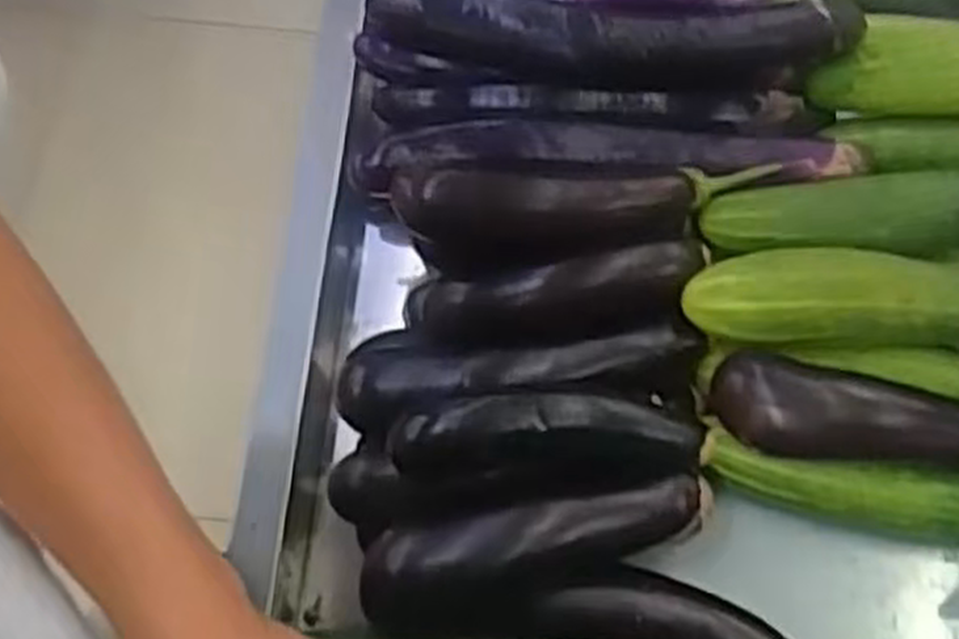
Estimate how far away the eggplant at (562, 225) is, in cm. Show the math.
Endpoints: (393, 209), (696, 209)
True size ≈ 20.3 cm
Apparent size = 696 - 393 = 303 px
Focal length ≈ 1030 px
Depth = focal length · true size / apparent size = 1030 · 20.3 / 303 = 69.0 cm
